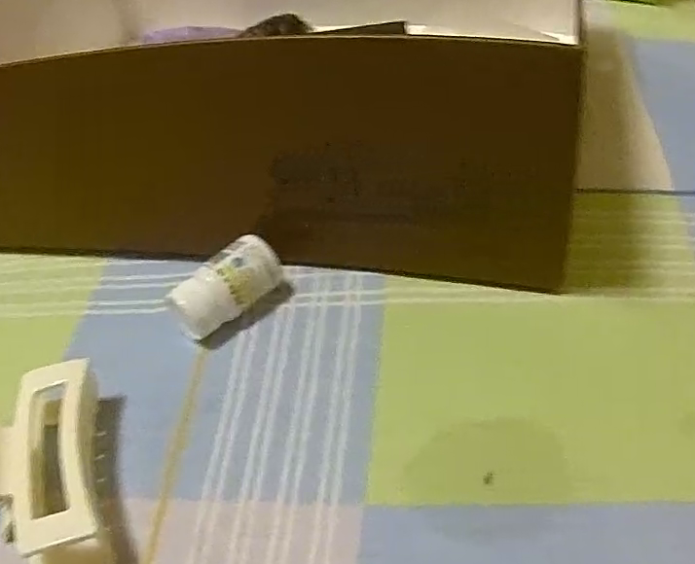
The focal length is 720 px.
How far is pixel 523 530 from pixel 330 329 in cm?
11.9

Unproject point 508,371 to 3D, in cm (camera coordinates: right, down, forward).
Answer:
(6.3, 3.4, 27.8)

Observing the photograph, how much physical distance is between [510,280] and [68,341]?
0.663 feet

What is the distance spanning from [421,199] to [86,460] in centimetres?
16.2

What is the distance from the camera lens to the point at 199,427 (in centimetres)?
27.7

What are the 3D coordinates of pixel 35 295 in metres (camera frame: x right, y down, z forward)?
(-0.159, 0.003, 0.350)

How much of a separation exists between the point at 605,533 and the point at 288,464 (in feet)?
0.38

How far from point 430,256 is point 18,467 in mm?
186

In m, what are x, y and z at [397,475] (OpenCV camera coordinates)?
(0.018, 0.068, 0.251)

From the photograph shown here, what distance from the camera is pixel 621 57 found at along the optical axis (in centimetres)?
44.1

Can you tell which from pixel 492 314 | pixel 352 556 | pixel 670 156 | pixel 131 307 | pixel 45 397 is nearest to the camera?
pixel 352 556

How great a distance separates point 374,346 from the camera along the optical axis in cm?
29.6

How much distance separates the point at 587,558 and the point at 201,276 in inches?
7.44

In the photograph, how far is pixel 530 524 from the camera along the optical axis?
23.0 cm

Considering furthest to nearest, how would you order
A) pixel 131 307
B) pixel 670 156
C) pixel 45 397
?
pixel 670 156
pixel 131 307
pixel 45 397

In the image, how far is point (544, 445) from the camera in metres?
0.25

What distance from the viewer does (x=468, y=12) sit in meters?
0.47

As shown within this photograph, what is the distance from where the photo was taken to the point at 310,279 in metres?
0.33

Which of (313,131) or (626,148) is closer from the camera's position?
(313,131)

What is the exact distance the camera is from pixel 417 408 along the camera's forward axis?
270 millimetres

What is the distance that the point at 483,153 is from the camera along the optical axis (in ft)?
0.86

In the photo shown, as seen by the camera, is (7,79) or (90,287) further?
(90,287)

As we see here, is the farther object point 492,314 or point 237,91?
point 492,314
